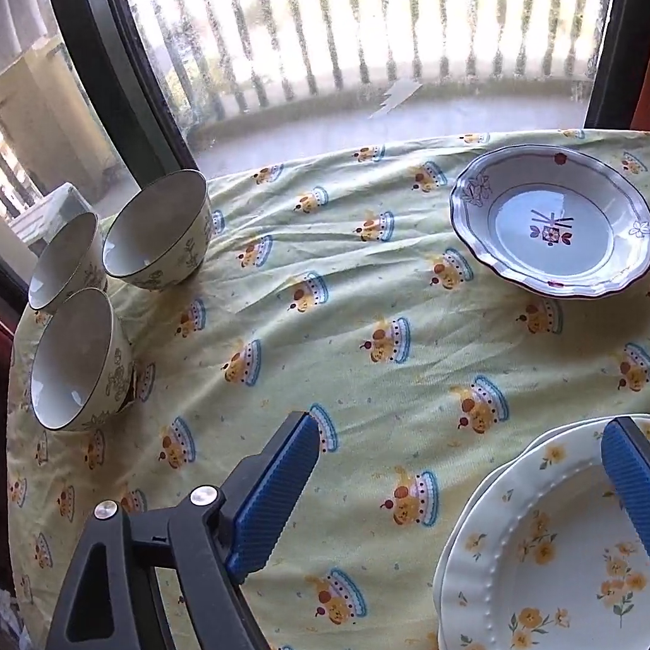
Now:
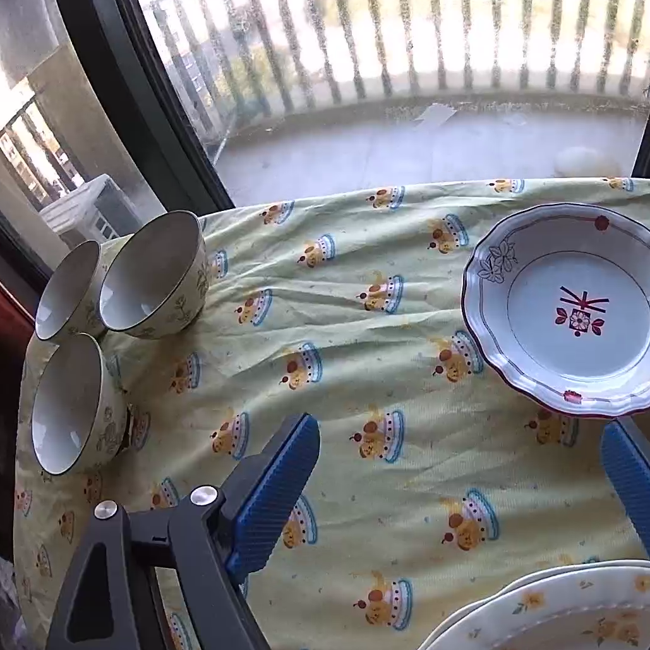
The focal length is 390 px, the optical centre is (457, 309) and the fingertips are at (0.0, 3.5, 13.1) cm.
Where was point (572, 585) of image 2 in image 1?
[588, 437]
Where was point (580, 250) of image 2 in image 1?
[544, 182]
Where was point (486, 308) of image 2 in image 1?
[472, 223]
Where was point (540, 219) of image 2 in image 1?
[507, 157]
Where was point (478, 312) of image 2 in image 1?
[466, 226]
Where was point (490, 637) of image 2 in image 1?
[523, 497]
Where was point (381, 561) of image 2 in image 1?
[403, 456]
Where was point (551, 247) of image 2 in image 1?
[519, 181]
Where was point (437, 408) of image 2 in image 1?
[437, 311]
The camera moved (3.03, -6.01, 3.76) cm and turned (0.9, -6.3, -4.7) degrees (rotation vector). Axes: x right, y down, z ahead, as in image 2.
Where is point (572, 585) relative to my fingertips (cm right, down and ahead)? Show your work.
In image 1: (588, 437)
Lens distortion: too large to triangulate
Estimated depth ≈ 15.6 cm
Right of the camera ≈ 5.9 cm
Down from the camera ≈ 14.1 cm
From the fingertips = (right, down, depth) − fingertips = (5.9, 14.1, 15.6) − (0.0, 3.5, 13.1) = (5.9, 10.6, 2.5) cm
Between the fingers? no
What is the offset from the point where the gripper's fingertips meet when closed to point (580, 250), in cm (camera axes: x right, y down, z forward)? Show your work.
In image 1: (544, 182)
Lens distortion: too large to triangulate
Estimated depth ≈ 30.7 cm
Right of the camera ≈ 10.2 cm
Down from the camera ≈ -4.9 cm
From the fingertips = (right, down, depth) − fingertips = (10.2, -4.9, 30.7) − (0.0, 3.5, 13.1) = (10.2, -8.4, 17.6) cm
Between the fingers? no
